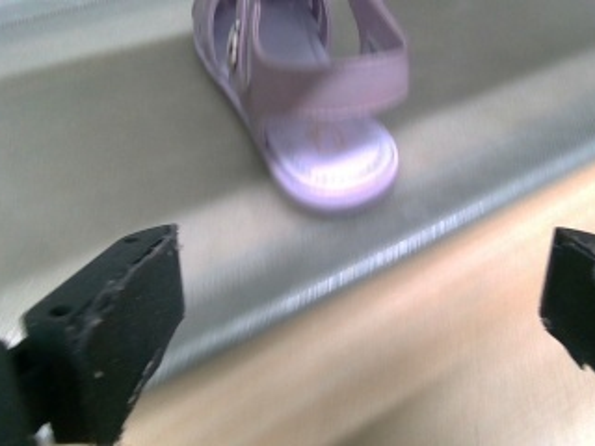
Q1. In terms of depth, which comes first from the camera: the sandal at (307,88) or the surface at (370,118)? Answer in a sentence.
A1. Between the sandal at (307,88) and the surface at (370,118), the one more in the foreground is the sandal at (307,88).

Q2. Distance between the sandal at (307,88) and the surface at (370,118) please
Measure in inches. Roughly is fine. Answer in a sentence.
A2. A straight line from the sandal at (307,88) to the surface at (370,118) would be 2 inches long.

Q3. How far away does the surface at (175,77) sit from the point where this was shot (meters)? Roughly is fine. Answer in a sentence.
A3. In camera coordinates, the surface at (175,77) has a depth of 0.22 meters.

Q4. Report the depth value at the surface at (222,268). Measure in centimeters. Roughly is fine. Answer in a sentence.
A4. The surface at (222,268) has a depth from the camera of 16 centimeters.

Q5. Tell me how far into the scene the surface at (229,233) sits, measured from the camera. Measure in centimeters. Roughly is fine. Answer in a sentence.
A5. In camera coordinates, the surface at (229,233) has a depth of 16 centimeters.

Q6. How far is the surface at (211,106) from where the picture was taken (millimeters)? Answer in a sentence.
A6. The camera is separated from the surface at (211,106) by 206 millimeters.

